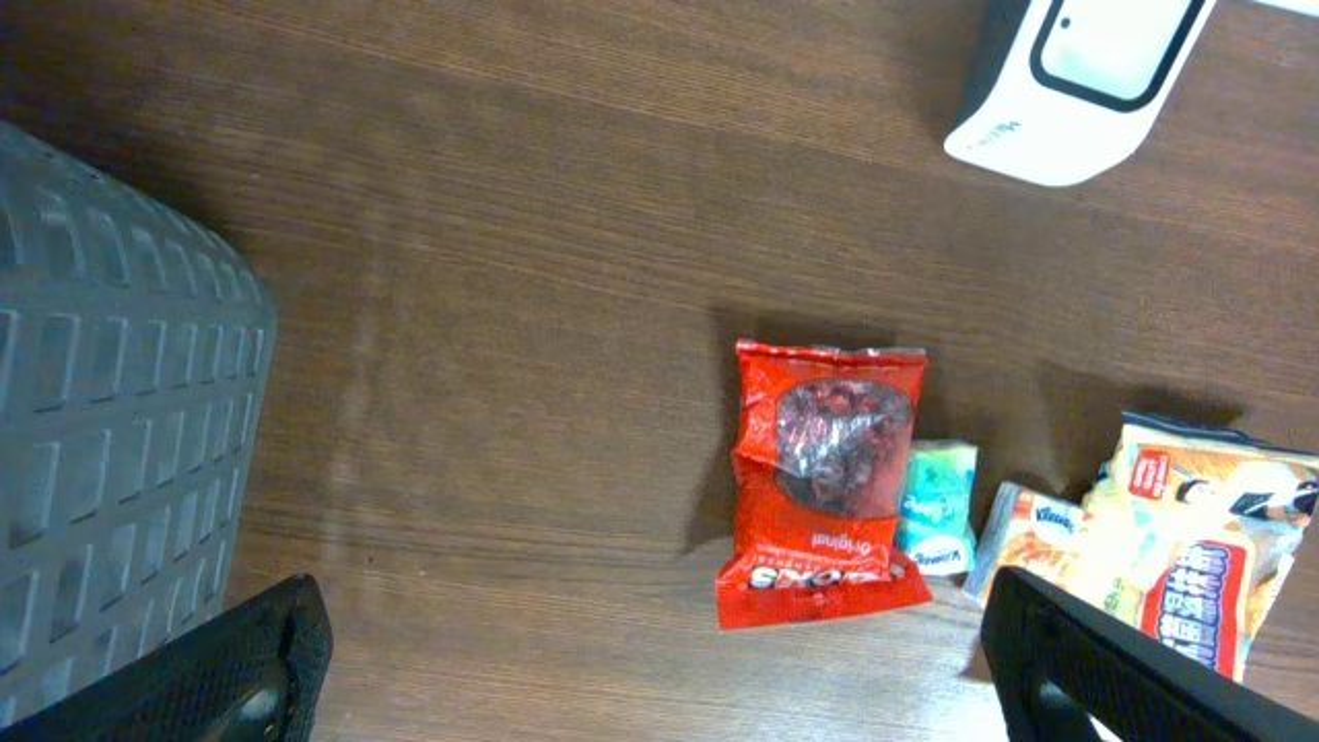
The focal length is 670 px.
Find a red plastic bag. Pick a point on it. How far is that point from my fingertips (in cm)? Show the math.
Where the fingertips would meet: at (657, 609), depth ≈ 9.5 cm
Red plastic bag: at (817, 567), depth ≈ 36.6 cm
Forward = object depth - fingertip depth = 36.6 - 9.5 = 27.1 cm
Right of the fingertips ≈ 8.5 cm
Down from the fingertips ≈ 7.3 cm
Distance = √(forward² + right² + down²) = √(27.1² + 8.5² + 7.3²) = 29.3 cm
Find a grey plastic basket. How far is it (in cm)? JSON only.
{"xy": [134, 299], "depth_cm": 20.6}
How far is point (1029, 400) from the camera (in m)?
0.41
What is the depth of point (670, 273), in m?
0.39
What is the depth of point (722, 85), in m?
0.39
